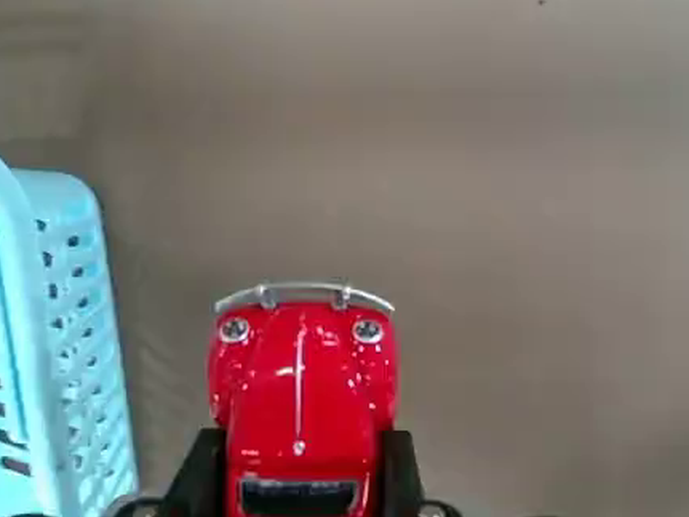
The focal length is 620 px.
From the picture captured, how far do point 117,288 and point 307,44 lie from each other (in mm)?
214

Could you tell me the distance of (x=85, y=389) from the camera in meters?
0.359

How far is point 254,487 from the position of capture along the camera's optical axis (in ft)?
0.409

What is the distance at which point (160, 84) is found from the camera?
0.410m

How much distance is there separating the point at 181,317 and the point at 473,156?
0.233 meters

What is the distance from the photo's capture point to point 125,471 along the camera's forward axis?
1.417 feet

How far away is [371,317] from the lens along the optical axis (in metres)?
0.150

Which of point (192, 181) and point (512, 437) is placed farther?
point (512, 437)

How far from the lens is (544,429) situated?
0.456m

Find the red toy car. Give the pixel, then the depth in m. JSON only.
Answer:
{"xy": [296, 420], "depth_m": 0.129}

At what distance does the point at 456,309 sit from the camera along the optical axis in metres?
0.439

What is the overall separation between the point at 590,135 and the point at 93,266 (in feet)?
1.115

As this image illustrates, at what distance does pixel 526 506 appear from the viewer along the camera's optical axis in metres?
0.468

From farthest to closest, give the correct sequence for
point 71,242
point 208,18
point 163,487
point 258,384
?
1. point 163,487
2. point 208,18
3. point 71,242
4. point 258,384

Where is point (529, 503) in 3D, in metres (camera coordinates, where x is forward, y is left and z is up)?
(0.468, -0.140, -0.185)

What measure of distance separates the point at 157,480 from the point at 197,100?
0.282 meters

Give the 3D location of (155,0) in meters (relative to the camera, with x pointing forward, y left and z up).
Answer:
(0.401, 0.123, 0.167)

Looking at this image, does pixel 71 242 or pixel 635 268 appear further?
pixel 635 268
